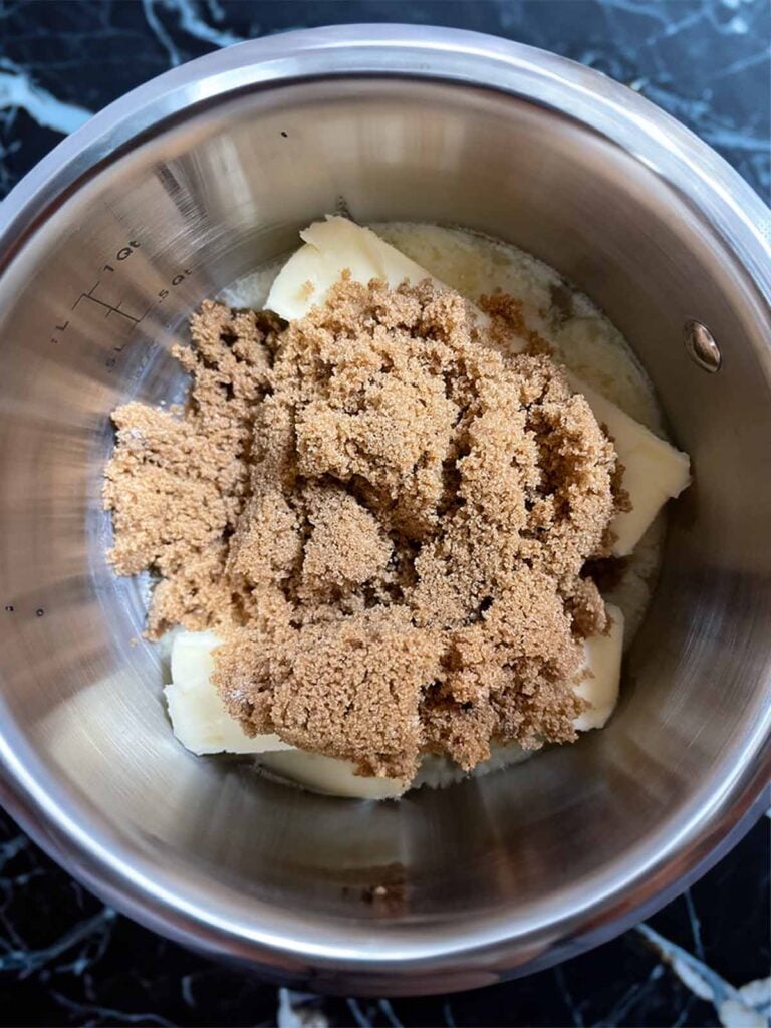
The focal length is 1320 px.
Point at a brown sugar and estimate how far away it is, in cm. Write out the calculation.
Position in the image: (376, 525)
Opposite edges: (179, 356), (582, 702)
Size in pixels = √((582 - 179)² + (702 - 356)²) = 531 px
Actual size ≈ 13.0 cm
Depth = focal length · actual size / size in pixels = 1320 · 13.0 / 531 = 32.3 cm
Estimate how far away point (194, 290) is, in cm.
35.1
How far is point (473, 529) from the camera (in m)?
0.316
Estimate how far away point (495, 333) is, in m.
0.339
